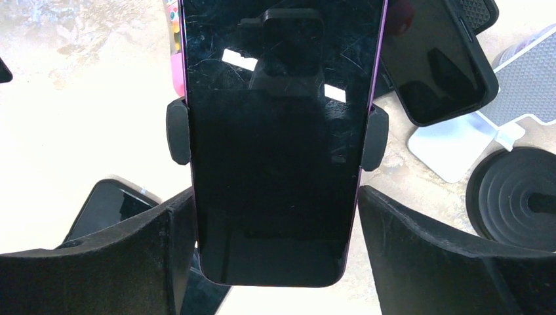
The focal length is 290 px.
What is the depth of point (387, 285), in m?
0.110
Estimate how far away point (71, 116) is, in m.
0.298
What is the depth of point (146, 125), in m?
0.298
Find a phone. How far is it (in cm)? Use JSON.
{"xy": [280, 62], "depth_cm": 10.0}
